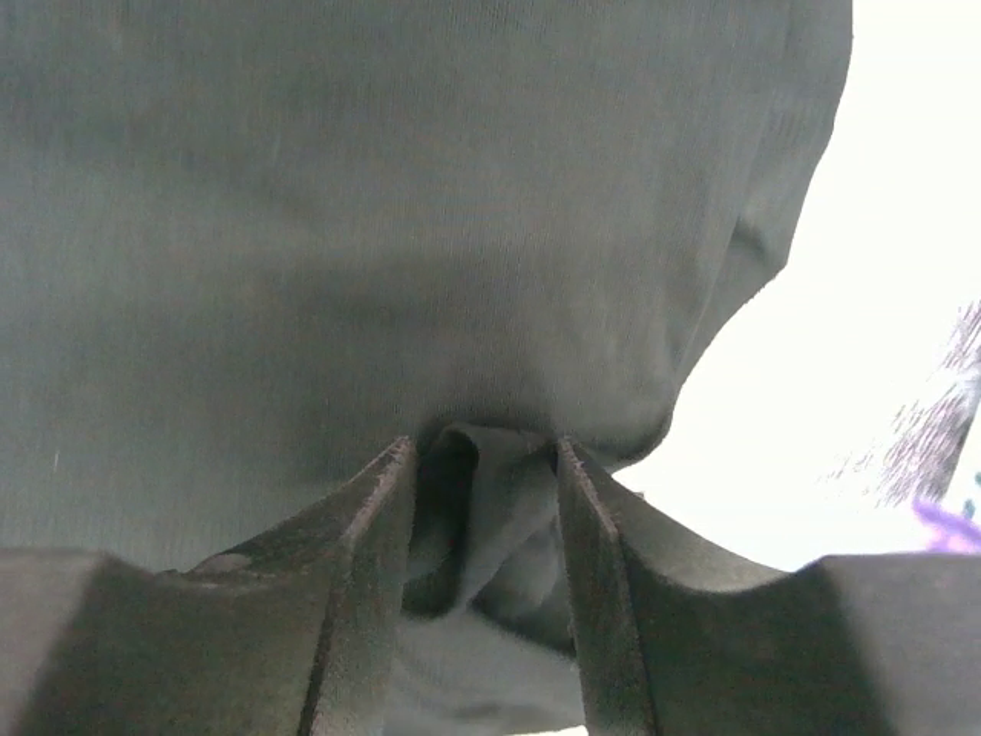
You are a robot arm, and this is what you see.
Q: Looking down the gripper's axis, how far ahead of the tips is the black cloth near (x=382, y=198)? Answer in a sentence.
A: The gripper's remaining advance to be level with the black cloth near (x=382, y=198) is 3.3 cm.
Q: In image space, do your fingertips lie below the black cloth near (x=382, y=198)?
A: Yes.
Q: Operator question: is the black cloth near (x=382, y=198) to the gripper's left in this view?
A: yes
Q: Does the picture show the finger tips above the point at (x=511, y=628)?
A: Yes.
